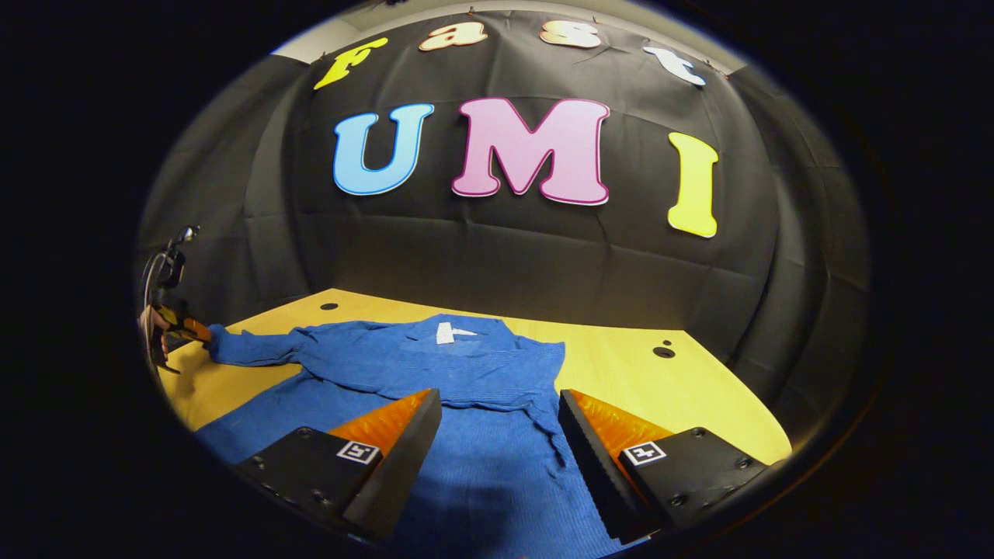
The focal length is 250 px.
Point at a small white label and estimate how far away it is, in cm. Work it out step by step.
Pixel: (447, 332)
Edges: (436, 333), (476, 333)
Size in the image = 476 - 436 = 40 px
Real size ≈ 8.0 cm
Distance from the camera = focal length × real size / size in the image = 250 × 8.0 / 40 = 50.0 cm
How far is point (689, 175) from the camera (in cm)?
40.1
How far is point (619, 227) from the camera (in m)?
0.49
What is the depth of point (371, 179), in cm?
54.0
